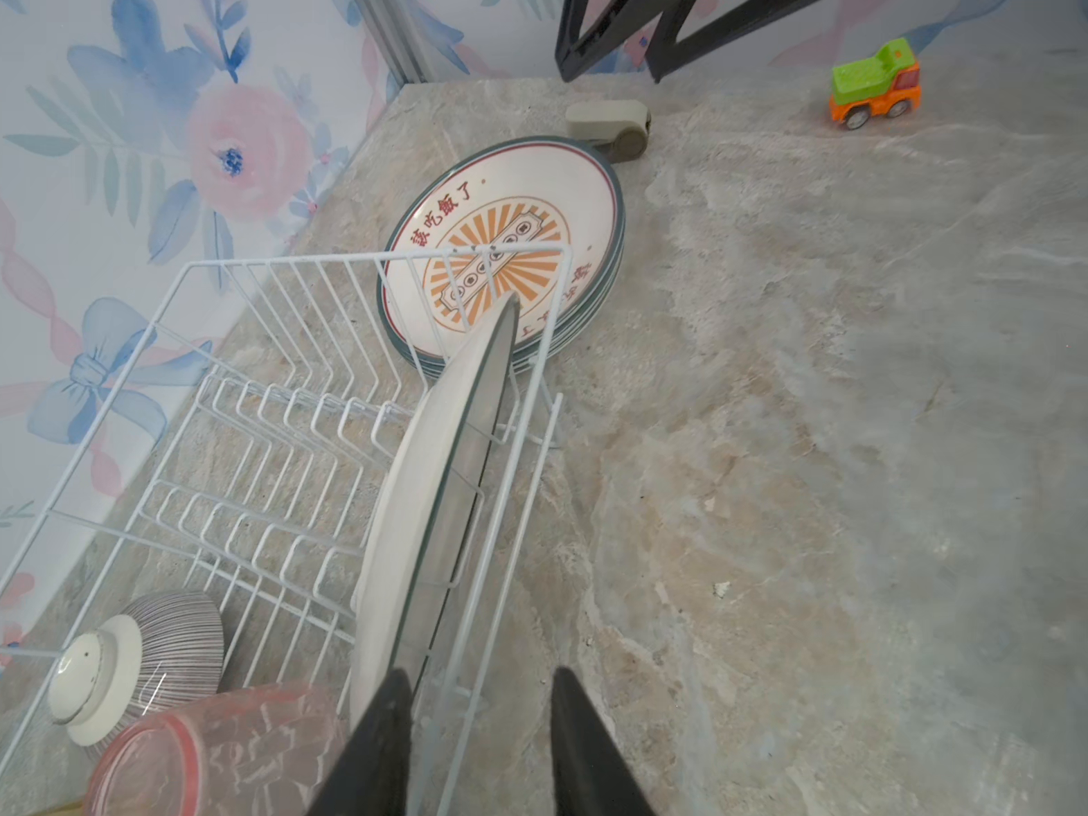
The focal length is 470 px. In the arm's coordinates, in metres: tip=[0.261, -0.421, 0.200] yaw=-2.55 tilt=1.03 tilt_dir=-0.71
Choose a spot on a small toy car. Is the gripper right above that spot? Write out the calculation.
Small toy car: pixel (875, 84)
Where the gripper would land: (618, 701)
Error right in the image ≈ 0.214 m
Error up in the image ≈ 0.319 m
Image right, in the arm's axes = (cos(yaw), sin(yaw)) = (cos(-2.55), sin(-2.55)) = (-0.830, -0.558)
Image up, in the arm's axes = (-sin(yaw), cos(yaw)) = (0.558, -0.830)
Move = error right × image right + error up × image up = 0.214 × (-0.830, -0.558) + 0.319 × (0.558, -0.830) = (0.000, -0.384) m
Goal = tip + move = (0.261, -0.421) + (0.000, -0.384) = (0.261, -0.805) m
Distance to move = √(0.000² + (-0.384)²) = 0.384 m
Lined up (within 0.02 m)? 0.384 ≥ 0.02, so no
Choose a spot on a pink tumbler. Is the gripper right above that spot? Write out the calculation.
Pink tumbler: pixel (224, 763)
Where the gripper would land: (618, 701)
Error right in the image ≈ -0.159 m
Error up in the image ≈ -0.021 m
Image right, in the arm's axes = (cos(yaw), sin(yaw)) = (cos(-2.55), sin(-2.55)) = (-0.830, -0.558)
Image up, in the arm's axes = (-sin(yaw), cos(yaw)) = (0.558, -0.830)
Move = error right × image right + error up × image up = -0.159 × (-0.830, -0.558) + (-0.021) × (0.558, -0.830) = (0.120, 0.106) m
Goal = tip + move = (0.261, -0.421) + (0.120, 0.106) = (0.381, -0.315) m
Distance to move = √(0.120² + 0.106²) = 0.160 m
Lined up (within 0.02 m)? 0.160 ≥ 0.02, so no
